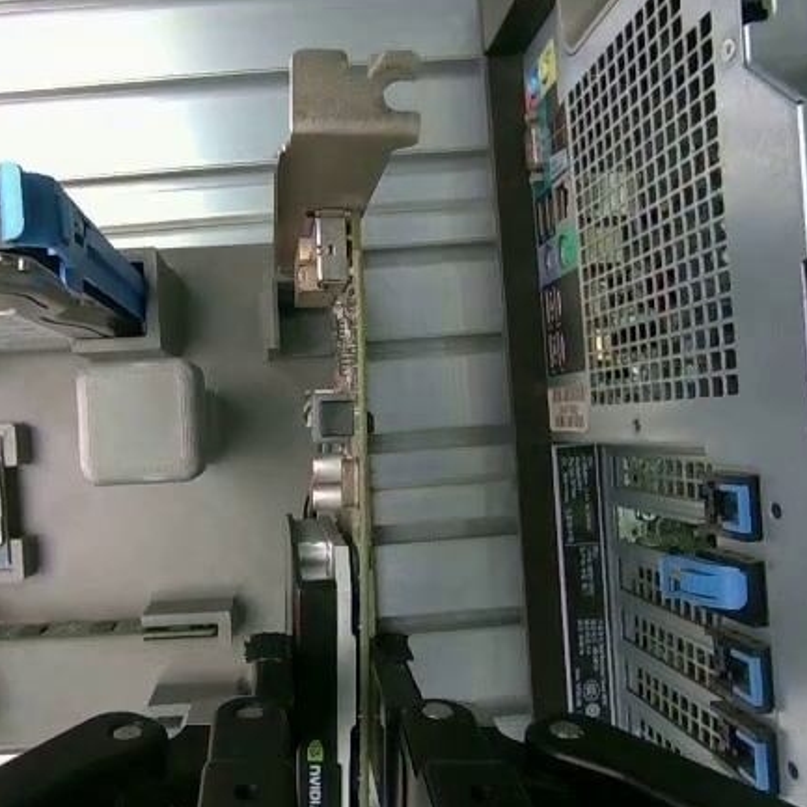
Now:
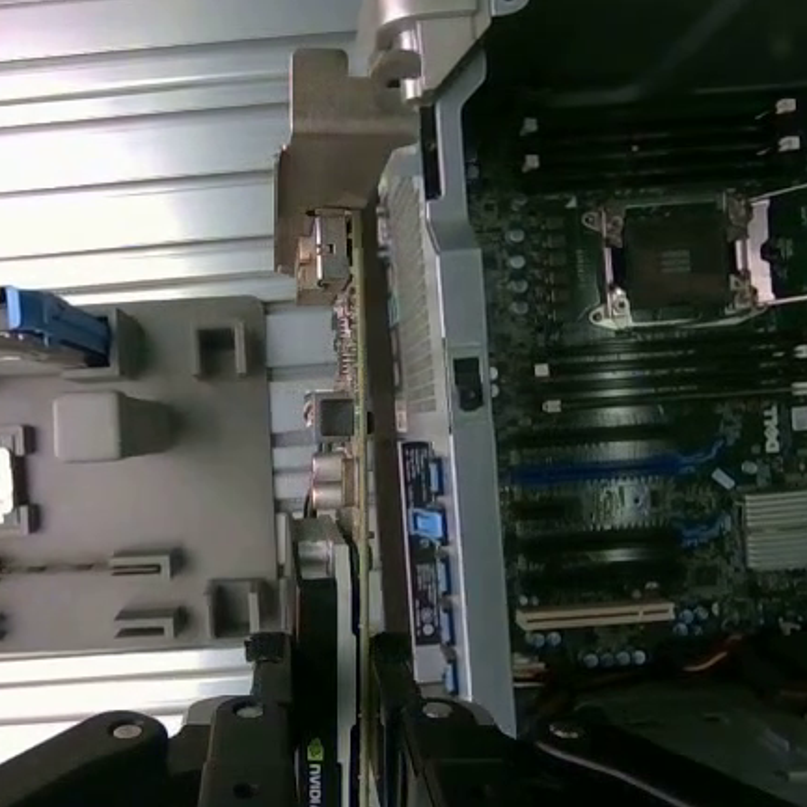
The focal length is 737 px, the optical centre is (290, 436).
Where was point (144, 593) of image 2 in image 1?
[190, 664]
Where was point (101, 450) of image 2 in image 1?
[164, 463]
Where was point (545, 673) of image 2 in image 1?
hidden
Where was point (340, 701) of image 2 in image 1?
moved
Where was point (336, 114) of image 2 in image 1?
moved
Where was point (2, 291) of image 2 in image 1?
out of view
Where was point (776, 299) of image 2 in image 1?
out of view
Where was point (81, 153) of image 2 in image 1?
[98, 41]
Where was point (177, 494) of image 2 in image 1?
[236, 521]
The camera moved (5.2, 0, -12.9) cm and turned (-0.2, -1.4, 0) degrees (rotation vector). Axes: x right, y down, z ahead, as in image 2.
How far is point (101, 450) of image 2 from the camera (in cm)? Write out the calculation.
In image 1: (164, 463)
Lens distortion: small
With the camera's turn undone = (164, 463) rotated by (0.2, 1.4, 0) degrees = (182, 460)
Shift in x = 182 - 101 = 81 px
Pixels from centre = 182 - 290 = -108 px
Depth = (focal length * move right - pixels from centre * move ahead) / shift = (737 * 5.2 - (-108) * (-12.9)) / 81 = (3832.4 - 1393.2) / 81 = 2439.2 / 81 = 30.1 cm
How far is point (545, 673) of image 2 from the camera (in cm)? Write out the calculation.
In image 1: hidden, so can't triangulate
Depth: about 39.2 cm
